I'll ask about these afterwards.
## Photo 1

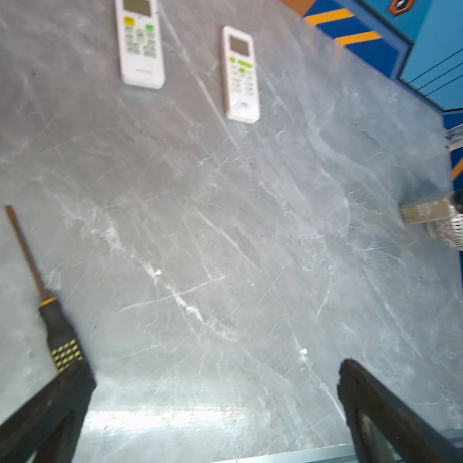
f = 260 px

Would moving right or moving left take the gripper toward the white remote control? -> left
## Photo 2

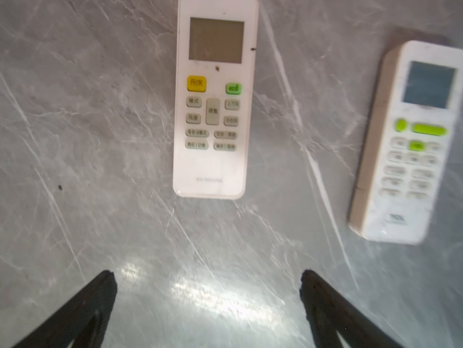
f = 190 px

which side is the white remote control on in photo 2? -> right
